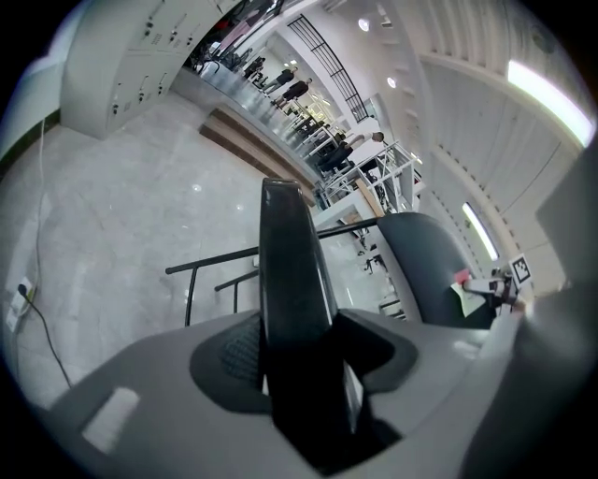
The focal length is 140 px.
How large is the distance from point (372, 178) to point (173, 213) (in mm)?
2943

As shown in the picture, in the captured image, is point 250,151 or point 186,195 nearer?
point 186,195

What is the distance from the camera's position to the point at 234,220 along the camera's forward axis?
2.944 ft

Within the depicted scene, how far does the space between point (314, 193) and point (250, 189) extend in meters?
1.58

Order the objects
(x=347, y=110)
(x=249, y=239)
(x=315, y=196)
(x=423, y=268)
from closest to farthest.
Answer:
(x=423, y=268) < (x=249, y=239) < (x=315, y=196) < (x=347, y=110)

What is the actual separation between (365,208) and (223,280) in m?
0.74

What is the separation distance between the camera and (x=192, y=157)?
2.576 feet

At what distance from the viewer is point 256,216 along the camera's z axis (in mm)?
1093

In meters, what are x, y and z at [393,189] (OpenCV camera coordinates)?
(1.840, -1.011, 2.476)

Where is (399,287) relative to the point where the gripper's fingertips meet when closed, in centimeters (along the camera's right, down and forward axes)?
(24.3, 7.1, 20.5)

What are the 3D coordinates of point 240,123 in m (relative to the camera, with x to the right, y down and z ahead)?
(-0.681, -1.285, 1.224)

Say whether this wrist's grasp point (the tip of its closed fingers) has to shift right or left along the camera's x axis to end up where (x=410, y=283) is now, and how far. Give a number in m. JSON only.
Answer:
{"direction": "right", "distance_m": 0.240}

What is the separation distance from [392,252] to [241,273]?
0.75m

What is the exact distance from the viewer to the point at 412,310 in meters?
0.28

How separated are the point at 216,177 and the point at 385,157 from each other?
2733mm

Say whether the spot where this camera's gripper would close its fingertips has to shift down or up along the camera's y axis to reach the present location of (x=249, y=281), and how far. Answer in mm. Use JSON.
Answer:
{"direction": "down", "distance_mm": 192}

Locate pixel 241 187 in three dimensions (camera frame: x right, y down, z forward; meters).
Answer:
(-0.512, -0.438, 1.098)

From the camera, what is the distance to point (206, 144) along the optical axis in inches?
37.56

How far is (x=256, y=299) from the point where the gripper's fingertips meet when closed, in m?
0.77

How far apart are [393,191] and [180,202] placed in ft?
10.76

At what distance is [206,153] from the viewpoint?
2.981 feet

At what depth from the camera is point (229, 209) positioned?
0.90 metres

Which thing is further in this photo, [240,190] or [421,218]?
[240,190]

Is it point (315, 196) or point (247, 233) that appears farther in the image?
point (315, 196)

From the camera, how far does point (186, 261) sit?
1.812 feet

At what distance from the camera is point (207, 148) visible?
94.8cm

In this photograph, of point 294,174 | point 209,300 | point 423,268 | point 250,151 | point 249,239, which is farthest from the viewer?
point 294,174
